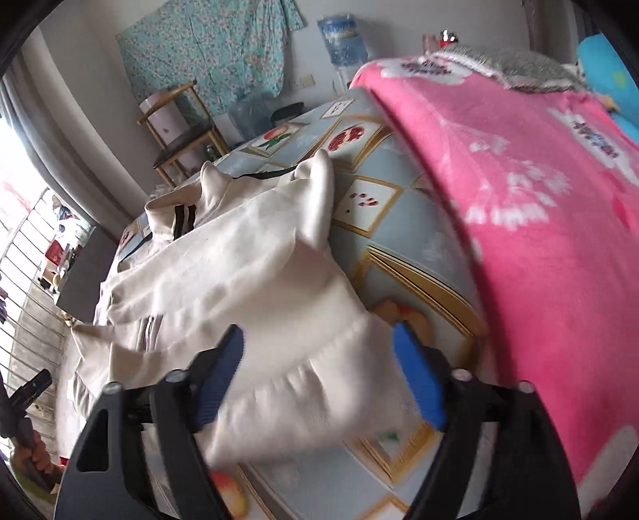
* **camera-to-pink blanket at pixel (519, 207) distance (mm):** 164
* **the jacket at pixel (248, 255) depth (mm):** 247
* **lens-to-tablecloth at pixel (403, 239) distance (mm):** 199
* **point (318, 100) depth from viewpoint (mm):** 1548
